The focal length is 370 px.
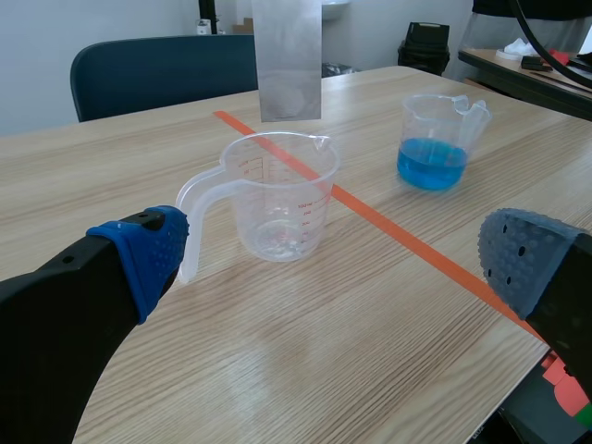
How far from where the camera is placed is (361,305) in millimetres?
283

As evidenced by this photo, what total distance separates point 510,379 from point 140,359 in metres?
0.24

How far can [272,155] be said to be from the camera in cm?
32.3

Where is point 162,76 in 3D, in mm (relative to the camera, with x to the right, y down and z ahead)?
(-257, -286, 677)

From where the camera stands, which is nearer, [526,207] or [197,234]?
[197,234]

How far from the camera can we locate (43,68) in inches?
66.26

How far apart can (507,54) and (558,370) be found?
97.5 cm

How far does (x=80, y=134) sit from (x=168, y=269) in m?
0.51

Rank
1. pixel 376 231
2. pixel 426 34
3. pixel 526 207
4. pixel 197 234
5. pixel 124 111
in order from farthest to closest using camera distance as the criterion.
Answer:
pixel 426 34 > pixel 124 111 > pixel 526 207 > pixel 376 231 > pixel 197 234

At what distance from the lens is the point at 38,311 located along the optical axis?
6.0cm

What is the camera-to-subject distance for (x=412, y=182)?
42.3cm

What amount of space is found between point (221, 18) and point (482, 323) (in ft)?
8.73

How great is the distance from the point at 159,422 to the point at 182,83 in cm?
64.7

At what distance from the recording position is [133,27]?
181.7 centimetres

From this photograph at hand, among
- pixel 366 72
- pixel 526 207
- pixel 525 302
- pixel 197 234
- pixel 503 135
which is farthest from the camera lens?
pixel 366 72

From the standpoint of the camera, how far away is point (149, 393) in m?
0.22

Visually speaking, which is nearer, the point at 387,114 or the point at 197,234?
the point at 197,234

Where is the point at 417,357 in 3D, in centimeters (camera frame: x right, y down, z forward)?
(8.1, 8.8, 24.8)

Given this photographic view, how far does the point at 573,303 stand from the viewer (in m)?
0.07

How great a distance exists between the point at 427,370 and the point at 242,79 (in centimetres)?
69.2

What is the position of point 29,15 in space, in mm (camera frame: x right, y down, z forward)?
(-1167, -923, 1560)

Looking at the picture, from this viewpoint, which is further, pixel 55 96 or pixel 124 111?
pixel 55 96

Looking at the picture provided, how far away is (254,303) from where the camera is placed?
0.28 meters
